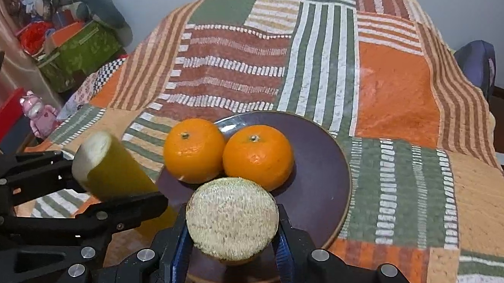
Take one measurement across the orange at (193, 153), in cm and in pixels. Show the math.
Physical span ≈ 6.4 cm
Opposite edges: (190, 183), (198, 118)
Span in pixels = √((198 − 190)² + (183 − 118)²) = 65 px
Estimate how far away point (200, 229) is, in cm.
9.5
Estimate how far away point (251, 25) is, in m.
0.353
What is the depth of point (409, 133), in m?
0.207
